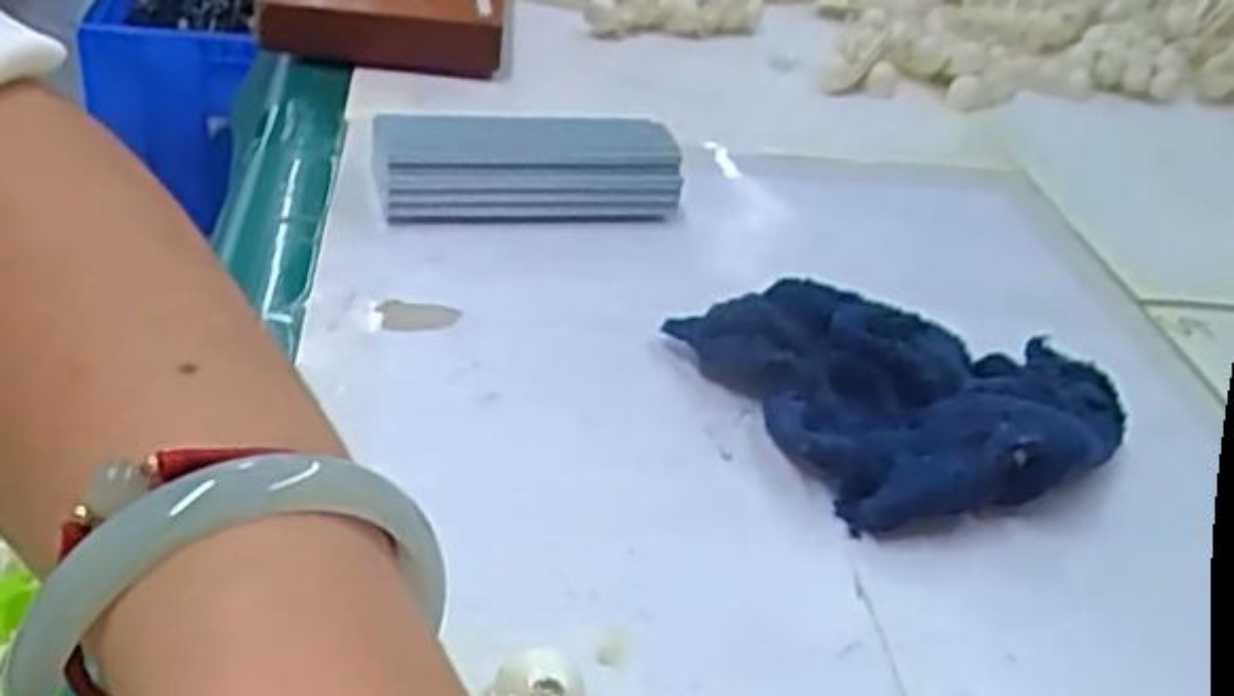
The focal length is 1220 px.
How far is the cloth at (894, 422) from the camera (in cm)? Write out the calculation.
Edge pixels: (661, 328), (1123, 440)
Real size ≈ 15.2 cm
Apparent size = √((1123 - 661)² + (440 - 328)²) = 475 px
Distance = focal length × real size / apparent size = 1220 × 15.2 / 475 = 39.0 cm
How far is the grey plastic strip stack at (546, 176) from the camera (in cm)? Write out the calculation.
Edge pixels: (372, 168), (679, 168)
Real size ≈ 12.2 cm
Apparent size = 679 - 372 = 307 px
Distance = focal length × real size / apparent size = 1220 × 12.2 / 307 = 48.5 cm
